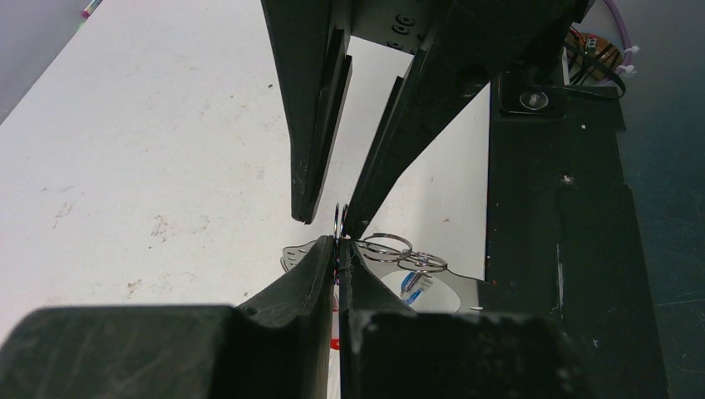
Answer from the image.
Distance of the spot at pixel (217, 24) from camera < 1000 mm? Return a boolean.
True
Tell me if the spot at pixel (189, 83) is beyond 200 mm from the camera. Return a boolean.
True
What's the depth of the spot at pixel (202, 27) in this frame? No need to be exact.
587 mm or so.
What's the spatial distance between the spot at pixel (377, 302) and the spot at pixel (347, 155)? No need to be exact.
It's about 347 mm.
